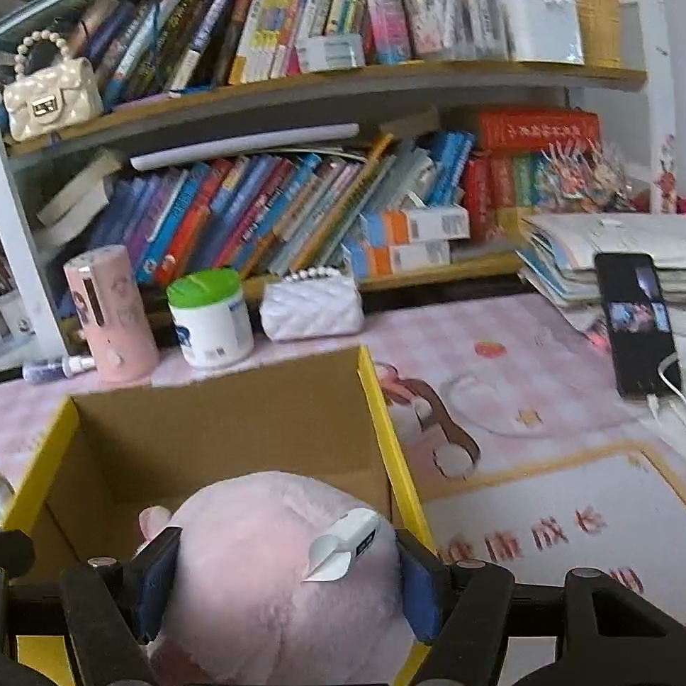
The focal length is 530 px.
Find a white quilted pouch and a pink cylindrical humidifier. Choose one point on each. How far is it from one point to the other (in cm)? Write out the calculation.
White quilted pouch: pixel (316, 302), depth: about 63.7 cm
Pink cylindrical humidifier: pixel (99, 276), depth: about 58.6 cm
Gap across the image: about 25.8 cm
Depth gap = 63.7 - 58.6 = 5.1 cm
Straight-line distance = sqrt(gap across the image^2 + depth gap^2) = sqrt(25.8^2 + 5.1^2) = 26.3 cm
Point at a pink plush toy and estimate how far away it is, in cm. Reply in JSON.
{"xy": [245, 619], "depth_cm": 10.3}
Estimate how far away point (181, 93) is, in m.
0.590
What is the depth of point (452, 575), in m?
0.098
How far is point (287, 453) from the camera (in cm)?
43.5
